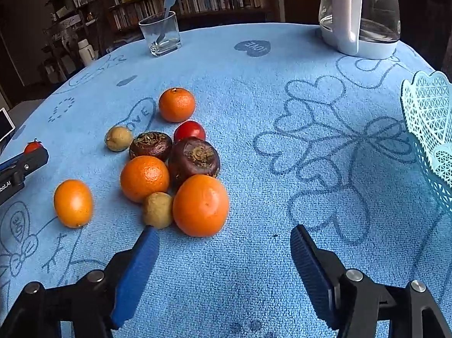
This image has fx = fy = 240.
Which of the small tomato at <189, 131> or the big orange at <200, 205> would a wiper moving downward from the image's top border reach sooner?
The small tomato.
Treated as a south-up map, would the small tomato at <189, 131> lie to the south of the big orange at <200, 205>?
Yes.
